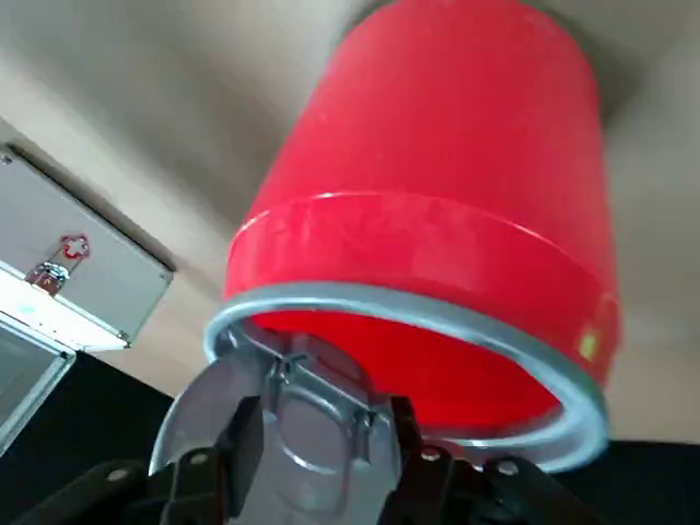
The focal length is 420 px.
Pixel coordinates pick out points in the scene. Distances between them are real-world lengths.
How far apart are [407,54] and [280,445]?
0.169 meters

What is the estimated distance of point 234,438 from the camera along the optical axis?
0.122 m

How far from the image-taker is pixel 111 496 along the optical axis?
3.74 inches

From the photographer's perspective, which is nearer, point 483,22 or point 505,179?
point 505,179

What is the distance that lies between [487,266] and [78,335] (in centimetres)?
59.5

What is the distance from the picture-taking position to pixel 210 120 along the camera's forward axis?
356 millimetres

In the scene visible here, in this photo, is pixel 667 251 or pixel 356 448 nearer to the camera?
pixel 356 448

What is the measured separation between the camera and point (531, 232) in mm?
132

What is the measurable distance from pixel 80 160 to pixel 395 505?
49.9cm

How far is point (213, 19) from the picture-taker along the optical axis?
0.284 metres

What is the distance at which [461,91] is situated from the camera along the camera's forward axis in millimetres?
164

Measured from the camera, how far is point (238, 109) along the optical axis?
0.339m

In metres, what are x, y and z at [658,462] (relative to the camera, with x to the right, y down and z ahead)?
(0.446, 0.287, 0.610)

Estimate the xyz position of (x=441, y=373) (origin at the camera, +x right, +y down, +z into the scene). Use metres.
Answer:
(0.048, 0.058, 0.225)

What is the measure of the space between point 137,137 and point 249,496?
1.178 feet

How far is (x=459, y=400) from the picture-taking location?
0.216m

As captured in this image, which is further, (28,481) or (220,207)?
(28,481)

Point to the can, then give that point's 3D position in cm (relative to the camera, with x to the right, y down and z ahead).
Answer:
(438, 218), at (2.6, -1.4, 12.7)
